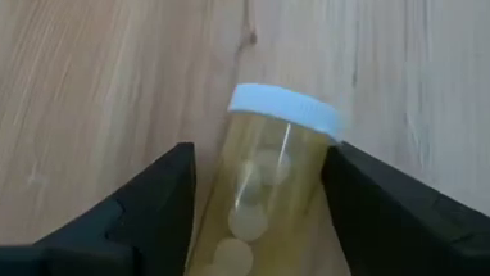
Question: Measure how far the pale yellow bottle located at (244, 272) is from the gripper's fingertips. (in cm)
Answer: 3 centimeters

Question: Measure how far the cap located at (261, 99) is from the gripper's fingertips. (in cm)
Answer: 2 centimeters

